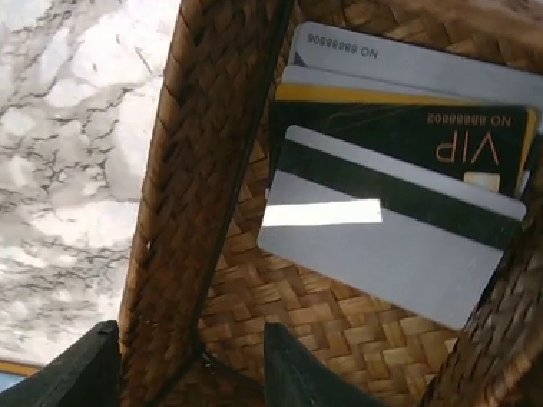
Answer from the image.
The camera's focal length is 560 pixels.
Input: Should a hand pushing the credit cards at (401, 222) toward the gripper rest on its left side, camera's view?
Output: no
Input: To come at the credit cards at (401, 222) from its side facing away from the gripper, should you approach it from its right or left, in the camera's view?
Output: right
